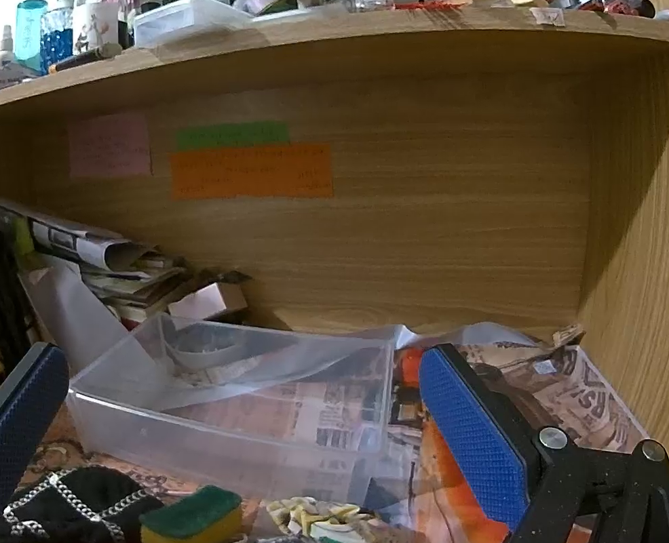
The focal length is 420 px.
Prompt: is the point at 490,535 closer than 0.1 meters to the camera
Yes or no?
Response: no

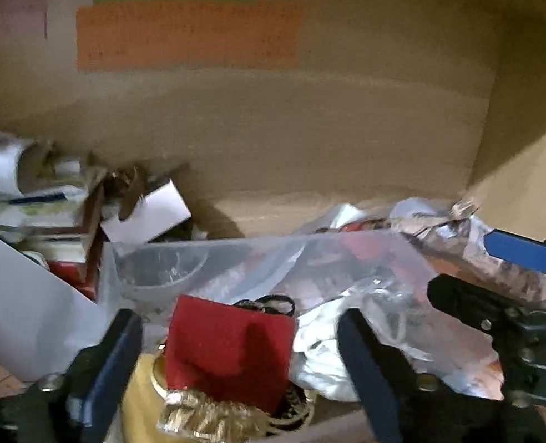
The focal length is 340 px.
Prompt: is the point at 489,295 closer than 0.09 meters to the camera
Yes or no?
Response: no

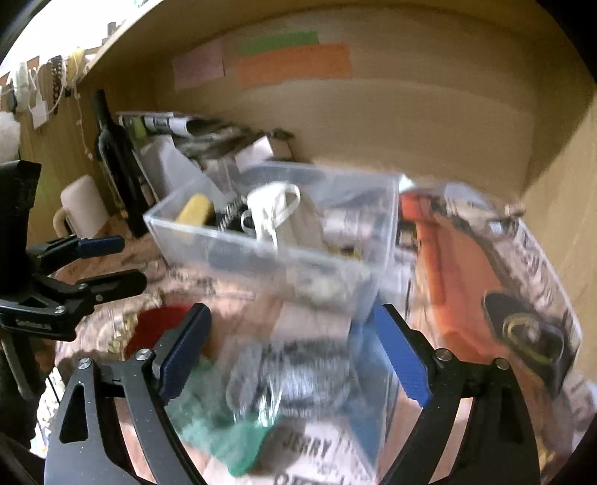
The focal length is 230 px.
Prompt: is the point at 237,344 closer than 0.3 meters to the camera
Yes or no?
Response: yes

